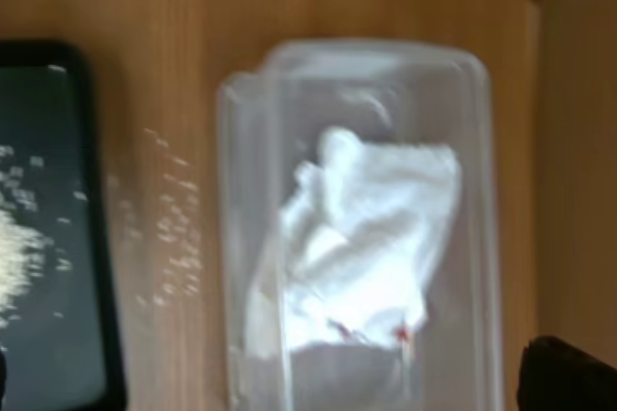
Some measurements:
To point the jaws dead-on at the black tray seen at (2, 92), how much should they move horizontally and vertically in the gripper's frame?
Left 18.4 centimeters, then down 4.5 centimeters.

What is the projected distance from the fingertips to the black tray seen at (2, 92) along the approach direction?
29.1 centimeters.

